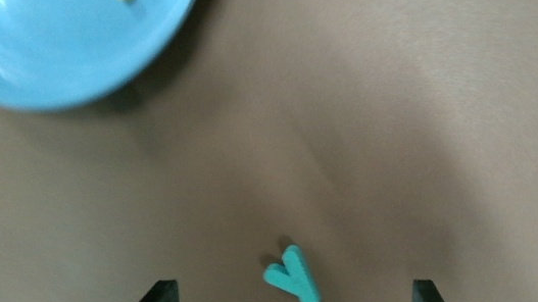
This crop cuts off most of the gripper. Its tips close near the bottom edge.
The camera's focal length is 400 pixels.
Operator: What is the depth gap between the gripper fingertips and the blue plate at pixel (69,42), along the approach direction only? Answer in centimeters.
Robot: 4.9 centimeters
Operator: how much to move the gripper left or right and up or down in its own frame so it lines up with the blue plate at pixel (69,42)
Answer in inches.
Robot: 4.8 inches to the left; 4.3 inches up
